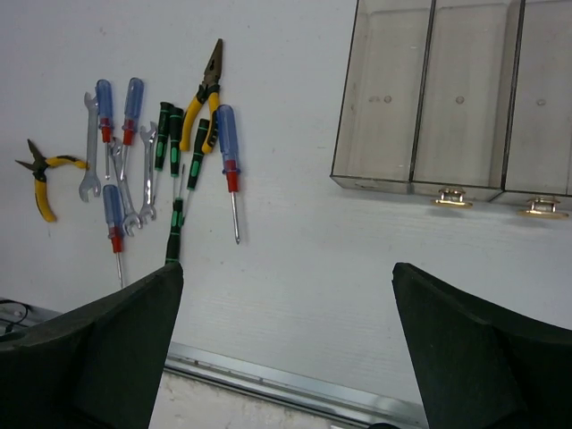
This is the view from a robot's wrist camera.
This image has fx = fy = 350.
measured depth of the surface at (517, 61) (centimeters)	34.5
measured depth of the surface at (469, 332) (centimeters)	8.6
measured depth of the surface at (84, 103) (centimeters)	56.5
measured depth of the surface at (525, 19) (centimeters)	37.4
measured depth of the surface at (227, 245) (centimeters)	45.7
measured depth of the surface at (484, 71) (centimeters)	38.0
